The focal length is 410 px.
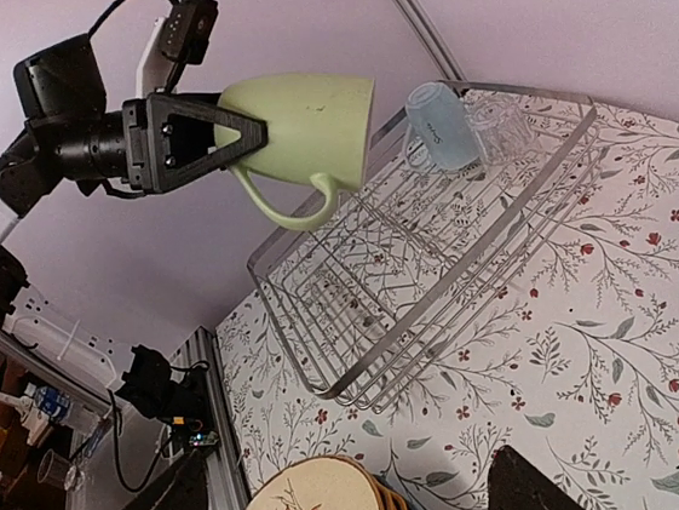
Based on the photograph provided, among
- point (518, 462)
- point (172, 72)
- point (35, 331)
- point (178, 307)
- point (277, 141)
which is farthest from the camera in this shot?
point (178, 307)

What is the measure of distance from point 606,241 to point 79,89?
50.3 cm

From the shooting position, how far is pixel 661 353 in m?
0.264

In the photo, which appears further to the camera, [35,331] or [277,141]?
[35,331]

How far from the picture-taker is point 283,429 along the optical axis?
19.08 inches

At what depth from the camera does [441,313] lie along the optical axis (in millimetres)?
438

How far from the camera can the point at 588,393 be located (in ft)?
0.952

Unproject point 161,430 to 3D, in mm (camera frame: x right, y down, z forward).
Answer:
(-318, 312, 645)

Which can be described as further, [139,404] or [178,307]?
[178,307]

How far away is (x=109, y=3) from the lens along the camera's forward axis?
0.510 metres

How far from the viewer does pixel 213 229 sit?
29.23 inches

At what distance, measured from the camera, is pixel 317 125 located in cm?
24.1

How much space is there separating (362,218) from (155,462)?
0.543 m

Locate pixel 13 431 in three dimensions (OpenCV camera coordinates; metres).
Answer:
(-2.246, 1.204, 2.042)

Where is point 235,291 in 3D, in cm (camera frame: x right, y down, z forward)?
(-20.8, 7.2, 80.5)

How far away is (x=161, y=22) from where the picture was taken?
24.9 cm

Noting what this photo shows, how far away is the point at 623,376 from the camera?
277 millimetres

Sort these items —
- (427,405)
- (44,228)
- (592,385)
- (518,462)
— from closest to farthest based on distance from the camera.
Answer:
(518,462) < (592,385) < (427,405) < (44,228)

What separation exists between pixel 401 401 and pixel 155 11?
26.47 inches

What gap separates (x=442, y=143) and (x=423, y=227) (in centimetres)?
11.9

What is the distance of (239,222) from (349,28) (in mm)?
416

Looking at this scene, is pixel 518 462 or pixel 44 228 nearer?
pixel 518 462

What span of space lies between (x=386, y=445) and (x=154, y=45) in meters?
0.410
